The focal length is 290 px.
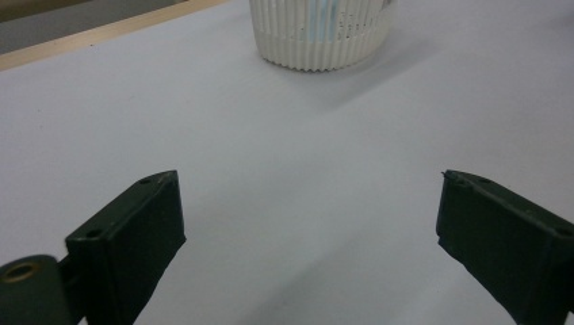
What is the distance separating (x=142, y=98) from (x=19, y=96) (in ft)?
0.36

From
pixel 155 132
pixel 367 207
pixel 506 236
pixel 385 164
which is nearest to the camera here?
pixel 506 236

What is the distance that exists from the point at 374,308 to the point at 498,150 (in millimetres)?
149

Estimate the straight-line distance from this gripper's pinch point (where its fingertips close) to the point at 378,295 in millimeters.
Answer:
75

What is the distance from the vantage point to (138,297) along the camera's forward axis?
69 mm

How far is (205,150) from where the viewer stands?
20.9 centimetres

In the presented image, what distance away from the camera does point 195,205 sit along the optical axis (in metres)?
0.18

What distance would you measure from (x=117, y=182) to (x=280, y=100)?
5.35 inches

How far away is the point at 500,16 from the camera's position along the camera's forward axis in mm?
345

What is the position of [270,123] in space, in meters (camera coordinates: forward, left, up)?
(0.227, 0.013, 0.030)

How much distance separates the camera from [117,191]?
0.19m

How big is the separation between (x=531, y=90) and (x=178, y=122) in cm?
30.0

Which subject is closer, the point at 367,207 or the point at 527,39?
the point at 367,207

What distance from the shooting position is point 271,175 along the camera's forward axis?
0.19m

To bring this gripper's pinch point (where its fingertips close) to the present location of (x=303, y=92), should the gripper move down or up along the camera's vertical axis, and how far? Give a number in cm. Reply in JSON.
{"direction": "up", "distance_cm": 6.8}

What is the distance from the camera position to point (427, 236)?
0.17 metres

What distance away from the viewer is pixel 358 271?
0.15 meters

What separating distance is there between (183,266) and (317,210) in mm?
80

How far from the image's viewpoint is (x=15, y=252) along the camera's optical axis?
161 mm

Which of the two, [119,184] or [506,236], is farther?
[119,184]

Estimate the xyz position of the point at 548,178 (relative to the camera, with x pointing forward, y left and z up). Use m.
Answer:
(0.191, -0.171, -0.010)

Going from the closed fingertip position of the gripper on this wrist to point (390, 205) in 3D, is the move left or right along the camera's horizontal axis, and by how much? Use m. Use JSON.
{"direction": "right", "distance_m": 0.053}

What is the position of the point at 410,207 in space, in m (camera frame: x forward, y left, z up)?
(0.177, -0.075, -0.027)

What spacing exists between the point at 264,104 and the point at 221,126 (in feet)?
0.14

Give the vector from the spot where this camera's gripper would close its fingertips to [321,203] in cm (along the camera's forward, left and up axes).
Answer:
(6.6, -1.1, -1.8)

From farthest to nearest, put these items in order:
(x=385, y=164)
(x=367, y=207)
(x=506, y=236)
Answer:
(x=385, y=164), (x=367, y=207), (x=506, y=236)

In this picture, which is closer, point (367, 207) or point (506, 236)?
point (506, 236)
